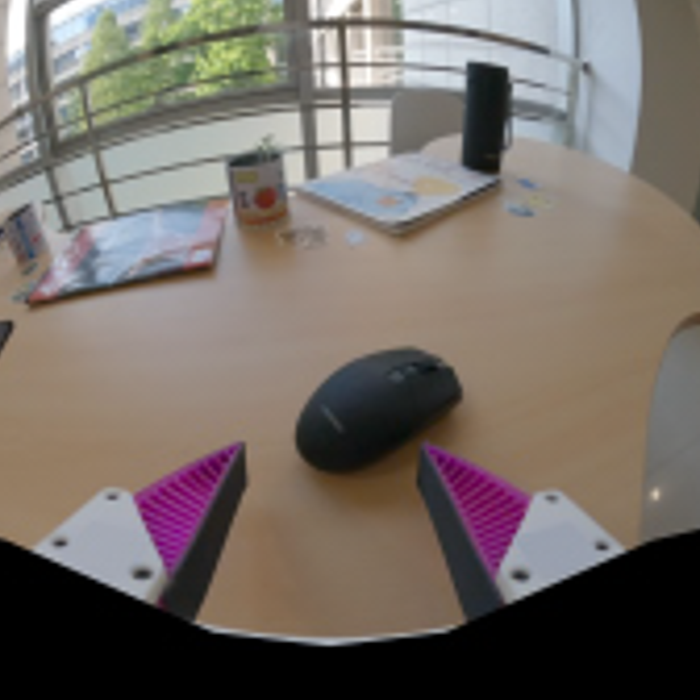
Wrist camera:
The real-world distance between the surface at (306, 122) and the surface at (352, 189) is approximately 132.4 centimetres.
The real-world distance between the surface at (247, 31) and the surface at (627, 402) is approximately 177.0 centimetres.
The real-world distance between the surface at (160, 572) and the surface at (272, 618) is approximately 11.8 centimetres.
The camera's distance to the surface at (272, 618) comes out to 14.6 centimetres.
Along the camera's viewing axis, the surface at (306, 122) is 147.9 centimetres out.
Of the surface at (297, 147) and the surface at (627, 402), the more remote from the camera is the surface at (297, 147).
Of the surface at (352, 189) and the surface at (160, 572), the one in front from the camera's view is the surface at (160, 572).
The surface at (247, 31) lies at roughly 106.7 centimetres from the camera.
